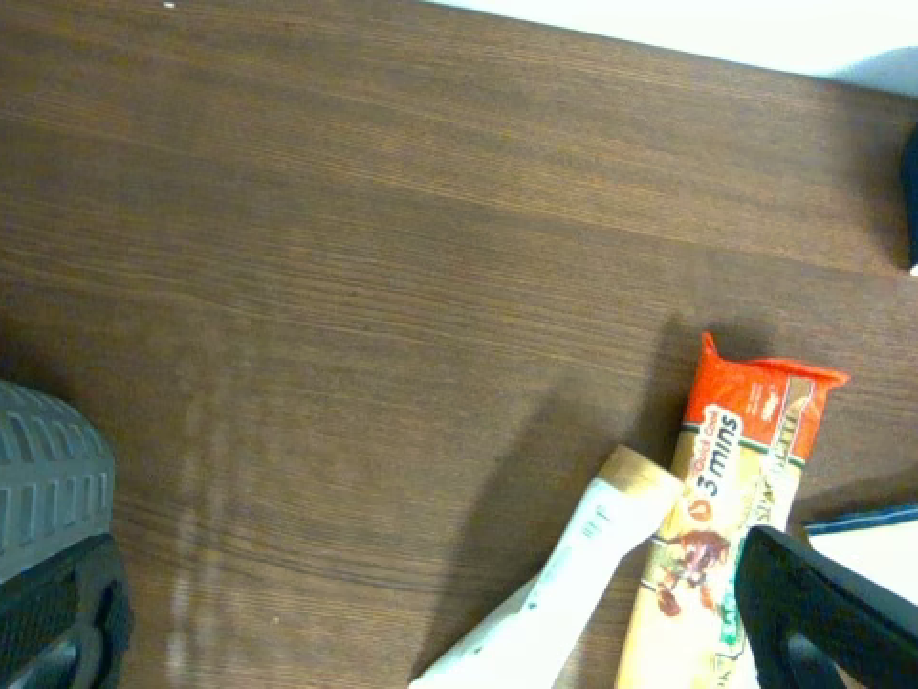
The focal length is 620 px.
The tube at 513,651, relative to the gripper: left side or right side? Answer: Looks like right.
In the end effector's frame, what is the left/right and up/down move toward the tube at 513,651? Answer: It's 4.7cm to the right and 26.1cm down in the gripper's frame.
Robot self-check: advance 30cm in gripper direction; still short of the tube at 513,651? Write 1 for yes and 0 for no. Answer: 0
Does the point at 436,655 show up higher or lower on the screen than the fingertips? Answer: In the camera image, the point at 436,655 appears lower than the fingertips.
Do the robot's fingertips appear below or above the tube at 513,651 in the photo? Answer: The robot's fingertips appear above the tube at 513,651 in the photo.
